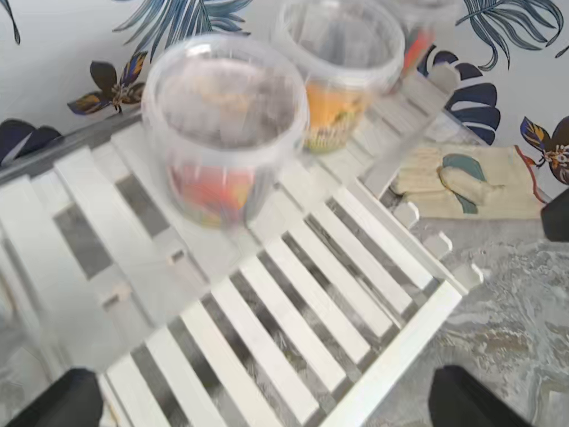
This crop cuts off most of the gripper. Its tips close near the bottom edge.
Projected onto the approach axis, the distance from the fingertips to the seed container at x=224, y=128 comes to 8.0 cm.
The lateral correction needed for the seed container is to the left.
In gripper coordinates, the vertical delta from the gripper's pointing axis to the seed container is 3.6 cm up.
